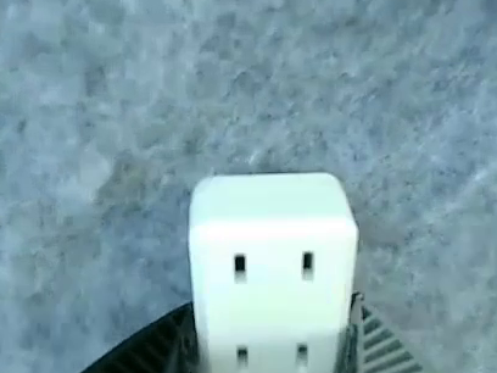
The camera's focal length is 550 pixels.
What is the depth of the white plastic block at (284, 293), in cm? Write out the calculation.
Physical span: about 3.3 cm
Opposite edges: (194, 296), (351, 292)
Span in pixels = sqrt((351 - 194)^2 + (296 - 292)^2) = 157 px
Depth = focal length * physical span / span in pixels = 550 * 3.3 / 157 = 11.6 cm
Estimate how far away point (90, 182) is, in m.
0.113
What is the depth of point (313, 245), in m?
0.108
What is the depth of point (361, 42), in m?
0.106
